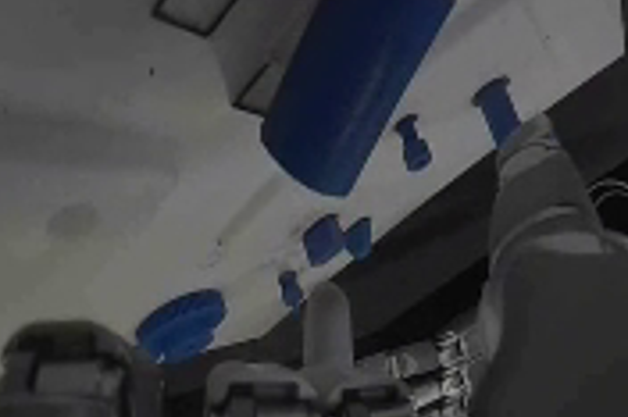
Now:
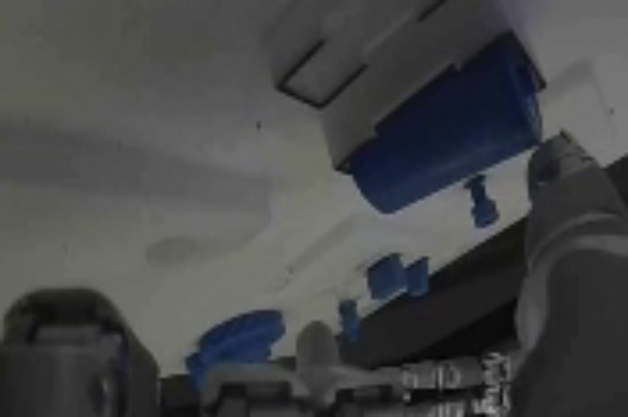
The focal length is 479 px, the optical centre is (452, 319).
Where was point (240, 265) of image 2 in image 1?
[163, 240]
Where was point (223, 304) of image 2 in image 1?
[157, 286]
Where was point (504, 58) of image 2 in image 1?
out of view
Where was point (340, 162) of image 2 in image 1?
[237, 97]
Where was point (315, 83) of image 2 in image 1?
[198, 8]
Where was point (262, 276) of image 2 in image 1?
[192, 251]
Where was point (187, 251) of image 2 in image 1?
[94, 223]
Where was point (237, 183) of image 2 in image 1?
[139, 142]
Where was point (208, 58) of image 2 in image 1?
out of view
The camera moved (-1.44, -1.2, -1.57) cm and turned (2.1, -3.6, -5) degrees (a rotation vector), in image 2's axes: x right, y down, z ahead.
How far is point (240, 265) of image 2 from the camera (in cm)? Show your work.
Same point in image 1: (163, 240)
Lens distortion: too large to triangulate
Depth ~ 22.5 cm
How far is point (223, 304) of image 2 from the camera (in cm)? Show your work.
Same point in image 1: (157, 286)
Lens distortion: too large to triangulate
Depth ~ 25.7 cm
